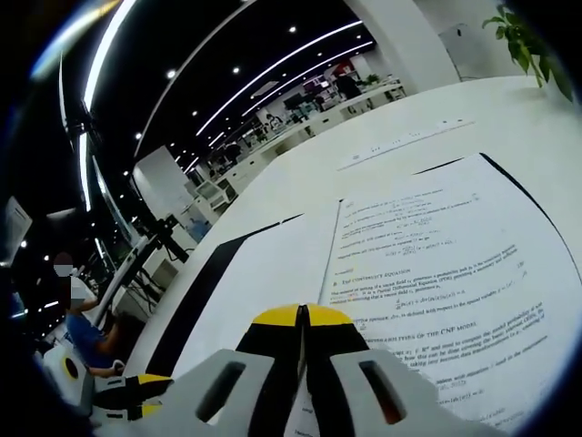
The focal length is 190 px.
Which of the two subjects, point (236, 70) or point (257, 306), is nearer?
point (257, 306)

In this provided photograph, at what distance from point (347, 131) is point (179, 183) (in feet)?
15.443

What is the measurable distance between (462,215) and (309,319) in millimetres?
130

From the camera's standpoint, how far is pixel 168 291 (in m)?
0.372

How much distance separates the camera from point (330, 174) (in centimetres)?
34.4

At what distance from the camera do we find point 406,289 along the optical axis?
0.098m

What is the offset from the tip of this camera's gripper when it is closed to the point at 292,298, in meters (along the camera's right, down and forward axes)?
(-0.009, 0.000, 0.025)

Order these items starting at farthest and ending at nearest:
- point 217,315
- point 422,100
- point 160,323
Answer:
point 422,100, point 160,323, point 217,315

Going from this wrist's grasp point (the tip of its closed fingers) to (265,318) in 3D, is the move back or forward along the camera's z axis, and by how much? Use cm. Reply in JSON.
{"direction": "back", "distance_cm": 3.9}

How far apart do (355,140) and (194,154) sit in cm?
602.9

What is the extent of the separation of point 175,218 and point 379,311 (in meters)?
4.663

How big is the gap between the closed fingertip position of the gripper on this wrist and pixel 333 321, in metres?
0.044

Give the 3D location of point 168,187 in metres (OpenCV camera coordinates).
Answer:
(-3.091, -0.859, 3.753)

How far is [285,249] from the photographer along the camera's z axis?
0.218m

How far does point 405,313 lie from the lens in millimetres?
87

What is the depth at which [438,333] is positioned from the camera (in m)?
0.065

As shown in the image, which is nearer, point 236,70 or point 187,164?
point 236,70

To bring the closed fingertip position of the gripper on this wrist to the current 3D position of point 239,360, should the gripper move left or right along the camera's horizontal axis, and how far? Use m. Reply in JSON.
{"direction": "left", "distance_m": 0.025}

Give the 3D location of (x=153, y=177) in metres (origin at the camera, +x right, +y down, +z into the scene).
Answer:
(-3.387, -1.053, 3.440)

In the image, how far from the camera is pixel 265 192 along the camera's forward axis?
51.0cm

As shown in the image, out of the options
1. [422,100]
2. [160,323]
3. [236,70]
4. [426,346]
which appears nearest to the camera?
[426,346]

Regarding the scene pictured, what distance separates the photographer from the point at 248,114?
5163 mm

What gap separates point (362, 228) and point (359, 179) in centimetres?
12.2

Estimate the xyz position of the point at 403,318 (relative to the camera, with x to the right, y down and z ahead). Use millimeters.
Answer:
(58, 52, 85)

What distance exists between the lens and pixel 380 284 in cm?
11.2

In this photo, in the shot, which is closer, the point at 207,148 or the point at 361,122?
the point at 361,122

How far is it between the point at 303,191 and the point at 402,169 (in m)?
0.184
